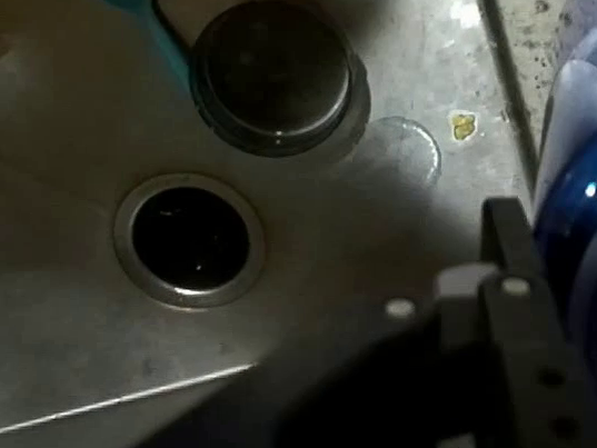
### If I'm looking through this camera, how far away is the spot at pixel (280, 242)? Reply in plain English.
The camera's distance to the spot at pixel (280, 242) comes out to 0.626 m.

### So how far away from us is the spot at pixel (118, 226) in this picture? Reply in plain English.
The spot at pixel (118, 226) has a depth from the camera of 0.635 m.

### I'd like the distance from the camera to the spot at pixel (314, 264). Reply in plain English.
The spot at pixel (314, 264) has a depth from the camera of 0.630 m.

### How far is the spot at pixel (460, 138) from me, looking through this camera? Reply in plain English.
Judging by eye, the spot at pixel (460, 138) is 0.571 m from the camera.

